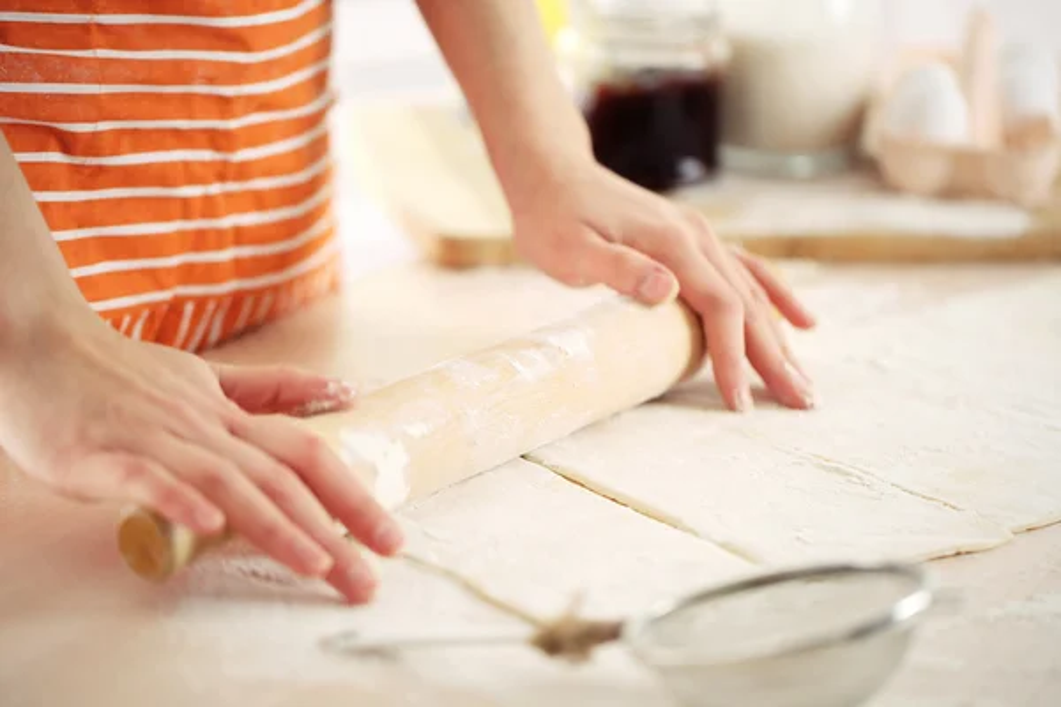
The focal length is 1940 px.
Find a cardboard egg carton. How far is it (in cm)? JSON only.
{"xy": [968, 124], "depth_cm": 139.4}
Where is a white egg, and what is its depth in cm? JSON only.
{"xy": [1030, 83], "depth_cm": 141.9}
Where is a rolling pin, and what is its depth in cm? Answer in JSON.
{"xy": [474, 414], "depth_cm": 92.0}
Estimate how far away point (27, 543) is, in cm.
87.6
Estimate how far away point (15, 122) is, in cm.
99.0
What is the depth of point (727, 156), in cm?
153.5
